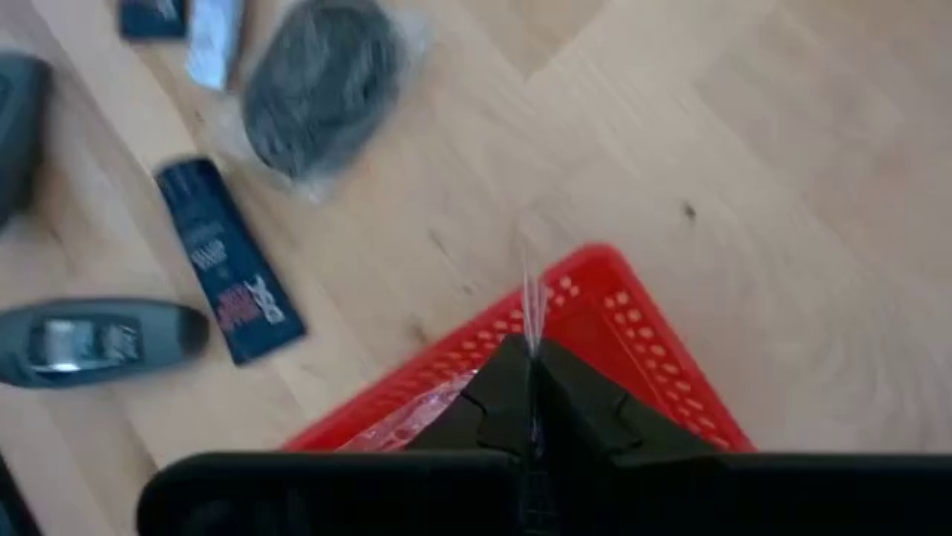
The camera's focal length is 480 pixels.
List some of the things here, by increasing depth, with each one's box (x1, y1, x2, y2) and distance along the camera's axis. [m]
- gray handheld device: [0, 298, 208, 389]; 0.233 m
- clear plastic bag: [205, 0, 430, 201]; 0.237 m
- dark blue box: [156, 156, 306, 365]; 0.238 m

